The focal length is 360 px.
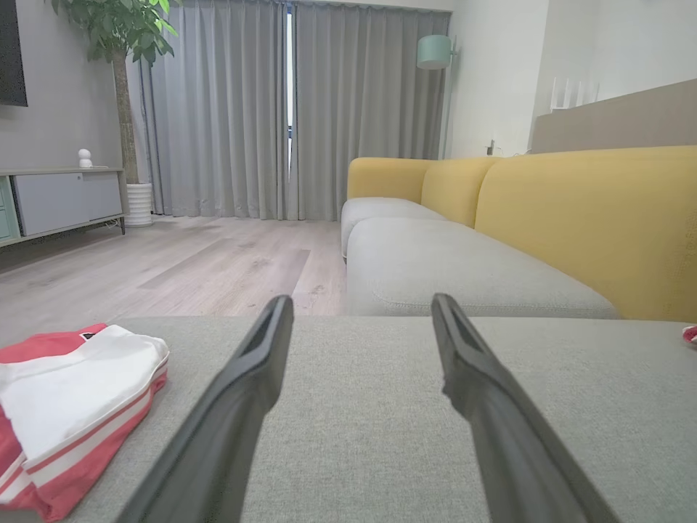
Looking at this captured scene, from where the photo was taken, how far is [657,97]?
1.07m

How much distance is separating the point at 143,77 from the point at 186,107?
45.7 centimetres

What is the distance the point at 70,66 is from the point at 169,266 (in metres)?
1.85

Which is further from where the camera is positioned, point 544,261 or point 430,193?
point 430,193

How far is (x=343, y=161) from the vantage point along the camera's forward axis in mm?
3655

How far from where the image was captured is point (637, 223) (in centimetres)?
74.7

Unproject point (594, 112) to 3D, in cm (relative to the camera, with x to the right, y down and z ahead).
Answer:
(97.1, -58.8, 136.8)

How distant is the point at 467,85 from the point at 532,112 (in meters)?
1.19

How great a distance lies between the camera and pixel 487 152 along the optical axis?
236.4cm

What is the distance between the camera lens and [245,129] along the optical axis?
3570 mm

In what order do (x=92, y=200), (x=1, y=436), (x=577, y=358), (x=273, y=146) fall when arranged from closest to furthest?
(x=1, y=436) < (x=577, y=358) < (x=92, y=200) < (x=273, y=146)

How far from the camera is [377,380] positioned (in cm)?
34.7

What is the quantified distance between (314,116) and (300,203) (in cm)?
86.1

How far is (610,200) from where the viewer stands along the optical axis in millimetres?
830

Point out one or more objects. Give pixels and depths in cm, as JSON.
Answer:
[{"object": "potted plant", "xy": [120, 44], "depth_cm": 280.1}]

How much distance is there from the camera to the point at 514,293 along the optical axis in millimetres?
729

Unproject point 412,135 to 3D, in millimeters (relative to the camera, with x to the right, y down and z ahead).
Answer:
(643, -1266, 3607)

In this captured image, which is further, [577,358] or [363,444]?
[577,358]
